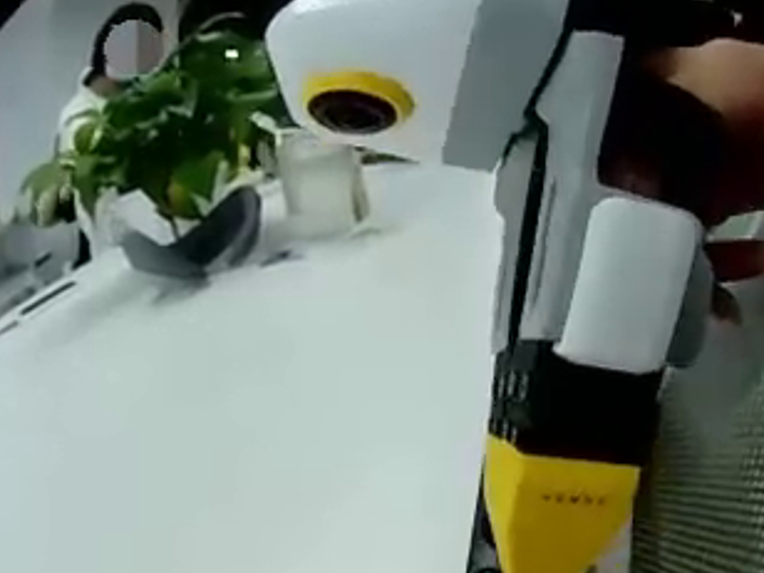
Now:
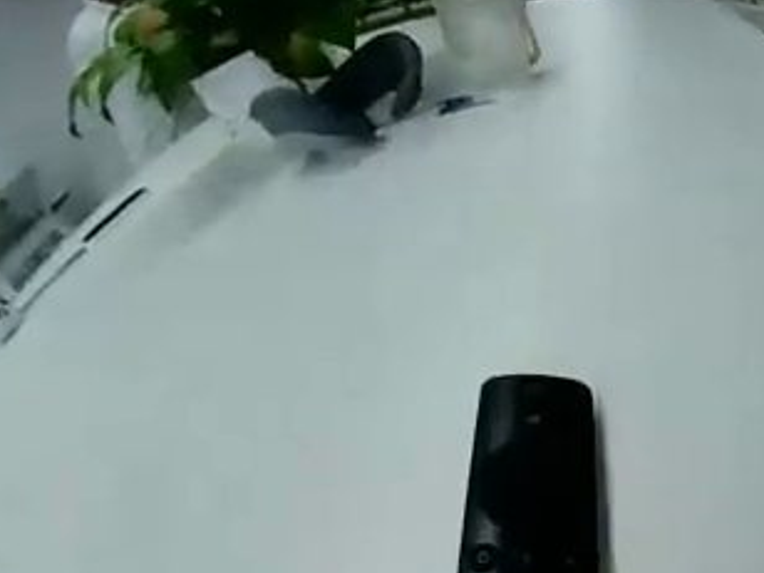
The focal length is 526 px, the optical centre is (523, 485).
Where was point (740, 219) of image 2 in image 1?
[363, 359]
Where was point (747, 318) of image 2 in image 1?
[282, 441]
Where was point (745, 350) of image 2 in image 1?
[257, 466]
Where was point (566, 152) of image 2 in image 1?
[297, 306]
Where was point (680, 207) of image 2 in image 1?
[326, 351]
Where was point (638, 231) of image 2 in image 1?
[273, 373]
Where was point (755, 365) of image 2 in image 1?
[254, 477]
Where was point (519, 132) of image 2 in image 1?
[287, 287]
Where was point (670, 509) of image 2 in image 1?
[128, 568]
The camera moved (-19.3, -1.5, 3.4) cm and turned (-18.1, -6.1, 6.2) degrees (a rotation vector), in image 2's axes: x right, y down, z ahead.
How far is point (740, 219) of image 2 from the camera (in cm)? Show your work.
Same point in image 1: (363, 359)
Lens distortion: too large to triangulate
Depth ≈ 23.7 cm
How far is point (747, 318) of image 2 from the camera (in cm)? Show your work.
Same point in image 1: (282, 441)
Lens distortion: too large to triangulate
Depth ≈ 19.9 cm
